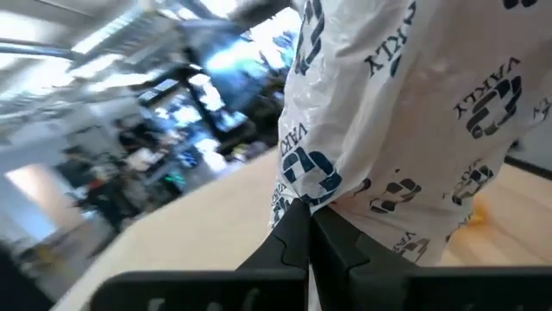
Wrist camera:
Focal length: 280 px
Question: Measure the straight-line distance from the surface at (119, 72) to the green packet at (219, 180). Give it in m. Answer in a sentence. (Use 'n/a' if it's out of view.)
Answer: n/a

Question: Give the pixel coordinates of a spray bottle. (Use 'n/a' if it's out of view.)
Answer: n/a

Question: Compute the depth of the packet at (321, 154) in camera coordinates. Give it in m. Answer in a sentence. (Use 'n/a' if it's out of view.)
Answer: The packet at (321, 154) has a depth from the camera of 0.093 m.

